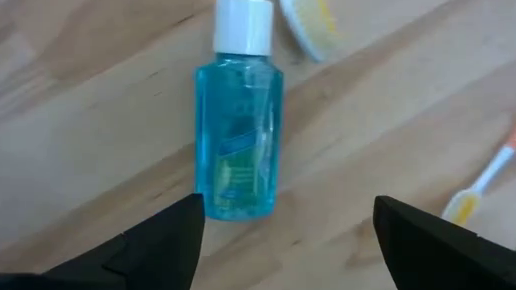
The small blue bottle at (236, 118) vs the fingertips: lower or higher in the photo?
Higher.
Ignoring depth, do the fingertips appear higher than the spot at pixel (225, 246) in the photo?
Yes.
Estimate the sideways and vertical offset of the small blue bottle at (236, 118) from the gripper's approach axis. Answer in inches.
Left: 0.8 inches, up: 1.0 inches.
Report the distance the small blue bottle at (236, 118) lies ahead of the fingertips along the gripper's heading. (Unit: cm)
About 2.6 centimetres.
